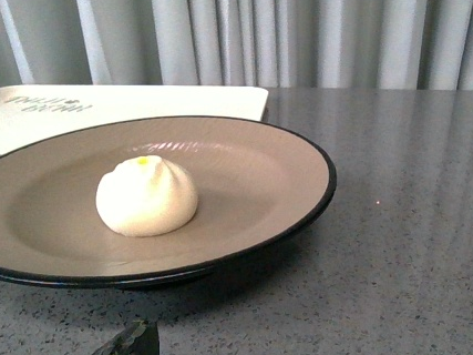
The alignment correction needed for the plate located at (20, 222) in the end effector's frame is 16.2 centimetres left and 4.9 centimetres down.
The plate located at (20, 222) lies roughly 22.0 centimetres from the fingertips.
